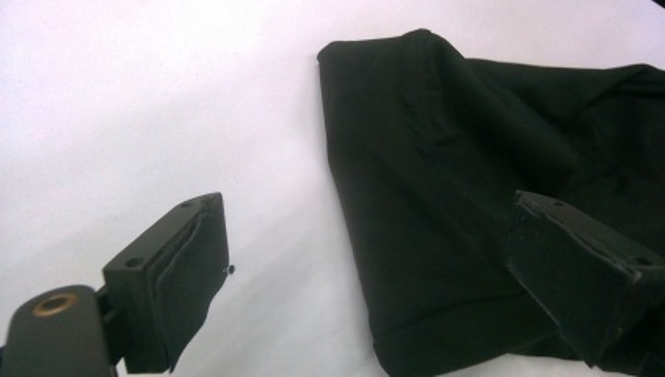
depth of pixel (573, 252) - 7.1 centimetres
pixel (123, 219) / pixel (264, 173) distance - 6.6 centimetres
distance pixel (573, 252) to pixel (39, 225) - 18.5 centimetres
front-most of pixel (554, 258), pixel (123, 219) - pixel (554, 258)
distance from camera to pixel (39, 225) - 14.0 centimetres
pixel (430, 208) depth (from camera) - 17.4 centimetres
